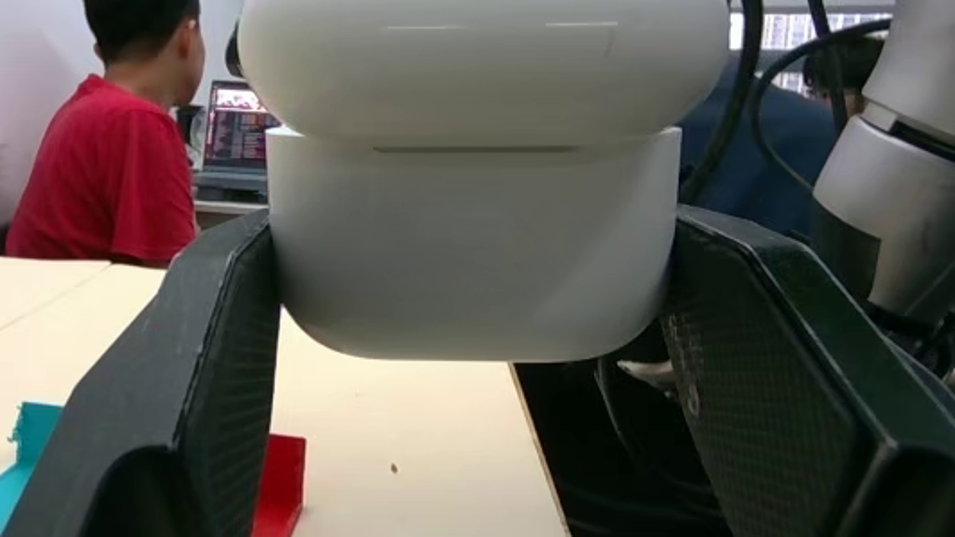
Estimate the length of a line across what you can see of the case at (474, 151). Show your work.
True size ≈ 5.1 cm
Edge pixels: (268, 156), (679, 147)
Size in pixels = √((679 - 268)² + (156 - 147)²) = 411 px
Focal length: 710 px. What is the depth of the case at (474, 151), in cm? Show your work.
Depth = focal length · true size / size in pixels = 710 · 5.1 / 411 = 8.8 cm
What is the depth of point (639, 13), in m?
0.072
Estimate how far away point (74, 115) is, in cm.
94.7
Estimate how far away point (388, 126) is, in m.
0.079
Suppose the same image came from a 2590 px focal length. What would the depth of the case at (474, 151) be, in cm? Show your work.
Depth = focal length · true size / size in pixels = 2590 · 5.1 / 411 = 32.1 cm
